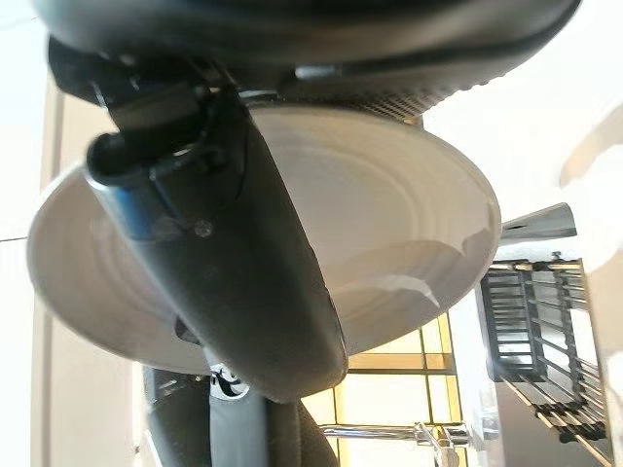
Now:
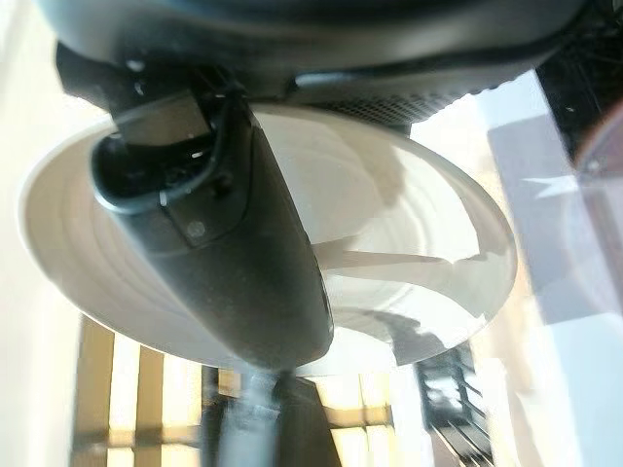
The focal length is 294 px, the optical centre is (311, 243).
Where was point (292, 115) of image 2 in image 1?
moved
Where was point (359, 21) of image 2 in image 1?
on the gripper
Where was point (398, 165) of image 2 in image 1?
moved
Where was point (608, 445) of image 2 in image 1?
out of view
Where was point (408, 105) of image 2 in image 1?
on the gripper
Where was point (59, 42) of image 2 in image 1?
on the gripper
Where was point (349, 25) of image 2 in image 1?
on the gripper
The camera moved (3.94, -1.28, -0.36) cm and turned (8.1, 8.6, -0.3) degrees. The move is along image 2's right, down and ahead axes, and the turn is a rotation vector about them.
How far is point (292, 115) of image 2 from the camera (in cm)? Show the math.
Match in image 1: it moved, so can't triangulate
Depth ≈ 6.4 cm
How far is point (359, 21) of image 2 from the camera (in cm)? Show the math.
Match in image 1: it moves with the camera, so can't triangulate
Depth ≈ 4.3 cm
